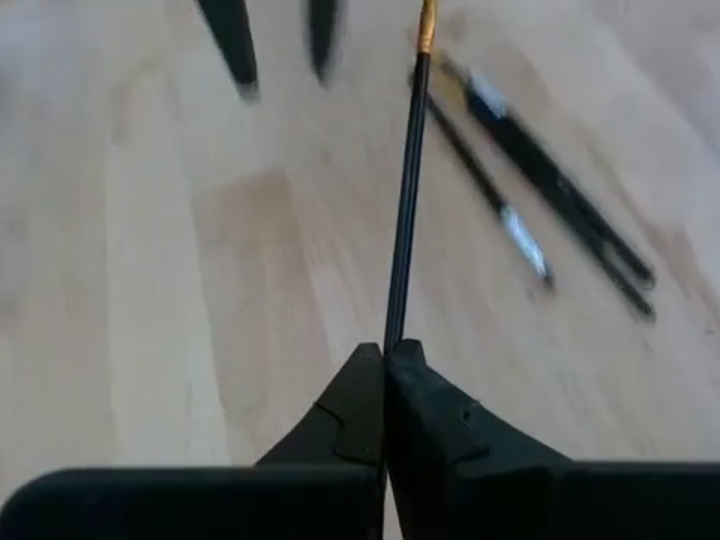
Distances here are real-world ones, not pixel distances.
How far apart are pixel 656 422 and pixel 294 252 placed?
0.154 m

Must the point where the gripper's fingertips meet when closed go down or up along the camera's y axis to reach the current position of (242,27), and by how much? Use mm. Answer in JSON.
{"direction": "up", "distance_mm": 109}

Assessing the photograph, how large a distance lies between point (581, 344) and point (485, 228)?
2.42 inches

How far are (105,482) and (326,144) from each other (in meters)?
0.230

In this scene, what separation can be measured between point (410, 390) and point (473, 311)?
0.125 metres

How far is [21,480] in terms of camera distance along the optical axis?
0.605 ft

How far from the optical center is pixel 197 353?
7.98 inches

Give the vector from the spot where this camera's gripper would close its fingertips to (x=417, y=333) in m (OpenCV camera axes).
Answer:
(0.019, 0.006, 0.087)

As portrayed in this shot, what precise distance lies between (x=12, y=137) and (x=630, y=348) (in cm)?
34.0

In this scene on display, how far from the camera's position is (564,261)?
0.676ft

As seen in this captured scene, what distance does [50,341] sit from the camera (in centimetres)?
21.2

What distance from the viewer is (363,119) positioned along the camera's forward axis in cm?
25.4

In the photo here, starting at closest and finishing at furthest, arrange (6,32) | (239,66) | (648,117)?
(239,66), (648,117), (6,32)

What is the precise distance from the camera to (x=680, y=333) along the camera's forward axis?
188mm

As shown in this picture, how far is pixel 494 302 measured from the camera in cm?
20.0

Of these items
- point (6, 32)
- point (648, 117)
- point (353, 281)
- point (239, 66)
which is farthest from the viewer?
point (6, 32)

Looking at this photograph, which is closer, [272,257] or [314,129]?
[272,257]

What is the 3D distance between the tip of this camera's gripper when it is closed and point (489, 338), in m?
0.097

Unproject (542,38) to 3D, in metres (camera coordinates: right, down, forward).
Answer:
(0.098, -0.125, 0.268)

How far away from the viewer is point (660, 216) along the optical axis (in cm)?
21.1

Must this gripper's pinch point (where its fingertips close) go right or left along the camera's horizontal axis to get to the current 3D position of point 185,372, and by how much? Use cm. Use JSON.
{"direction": "left", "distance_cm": 7.7}

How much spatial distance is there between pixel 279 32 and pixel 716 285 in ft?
0.853

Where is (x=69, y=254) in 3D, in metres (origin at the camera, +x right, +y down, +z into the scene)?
(-0.145, -0.008, 0.233)

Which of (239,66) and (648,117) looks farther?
(648,117)

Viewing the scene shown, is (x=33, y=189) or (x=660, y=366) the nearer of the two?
(x=660, y=366)

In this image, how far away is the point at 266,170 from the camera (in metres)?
0.245

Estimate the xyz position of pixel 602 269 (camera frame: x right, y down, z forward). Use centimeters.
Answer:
(9.8, 0.0, 20.2)
